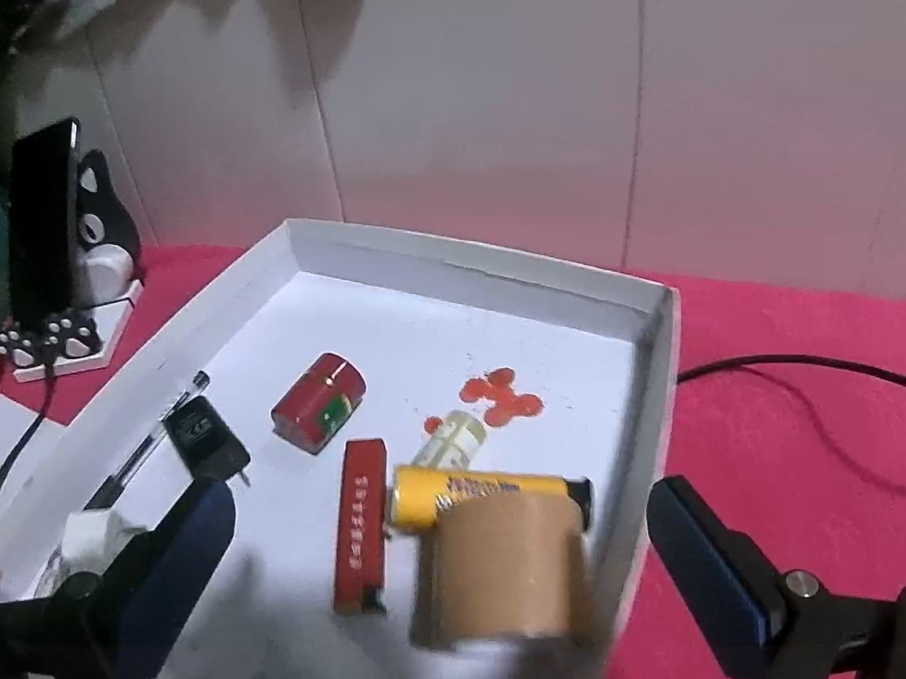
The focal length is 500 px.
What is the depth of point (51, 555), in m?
0.180
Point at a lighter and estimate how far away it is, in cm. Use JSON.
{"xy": [361, 527], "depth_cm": 18.3}
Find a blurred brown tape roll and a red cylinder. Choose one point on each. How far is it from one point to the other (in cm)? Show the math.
Blurred brown tape roll: at (506, 567), depth ≈ 13.2 cm
Red cylinder: at (321, 402), depth ≈ 21.8 cm
Gap across the image ≈ 8.2 cm
Depth gap = 21.8 - 13.2 = 8.6 cm
Total distance = √(gap across the image² + depth gap²) = √(8.2² + 8.6²) = 11.9 cm
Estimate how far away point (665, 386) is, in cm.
19.0
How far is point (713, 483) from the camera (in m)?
0.195
